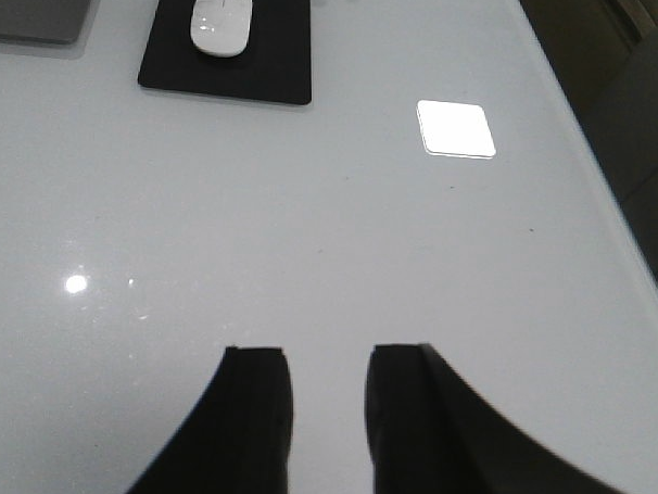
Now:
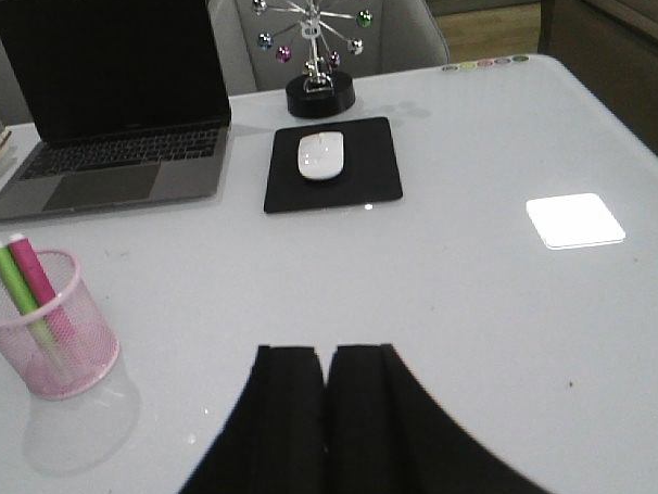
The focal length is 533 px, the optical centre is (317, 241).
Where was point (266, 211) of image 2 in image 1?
[141, 83]
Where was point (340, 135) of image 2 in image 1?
[249, 0]
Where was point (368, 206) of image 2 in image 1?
[269, 107]
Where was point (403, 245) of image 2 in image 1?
[301, 166]
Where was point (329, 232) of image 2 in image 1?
[217, 131]
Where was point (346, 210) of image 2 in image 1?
[242, 105]
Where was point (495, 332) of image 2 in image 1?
[381, 290]
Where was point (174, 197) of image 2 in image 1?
[16, 34]
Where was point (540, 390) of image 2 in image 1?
hidden
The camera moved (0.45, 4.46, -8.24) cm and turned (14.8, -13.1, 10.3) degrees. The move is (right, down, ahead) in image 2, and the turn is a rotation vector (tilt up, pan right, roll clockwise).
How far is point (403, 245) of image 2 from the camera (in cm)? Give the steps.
Match in image 1: (301, 166)
Lens distortion: small
Without the rotation = (301, 166) rotated by (-14.8, 13.1, -10.3) degrees = (423, 297)
Shift in y = 297 - 245 = 52 px
Pixels from centre = 297 - 241 = 56 px
Depth = (focal length * move down - pixels from centre * move ahead) / shift = (533 * 4.46 - 56 * (-8.24)) / 52 = (2377.18 - (-461.44)) / 52 = 2838.62 / 52 = 54.6 cm
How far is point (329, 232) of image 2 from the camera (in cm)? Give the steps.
Match in image 1: (217, 131)
Lens distortion: small
Without the rotation = (217, 131) rotated by (-14.8, 13.1, -10.3) degrees = (335, 279)
Shift in y = 279 - 232 = 47 px
Pixels from centre = 279 - 241 = 38 px
Depth = (focal length * move down - pixels from centre * move ahead) / shift = (533 * 4.46 - 38 * (-8.24)) / 47 = (2377.18 - (-313.12)) / 47 = 2690.3 / 47 = 57.2 cm
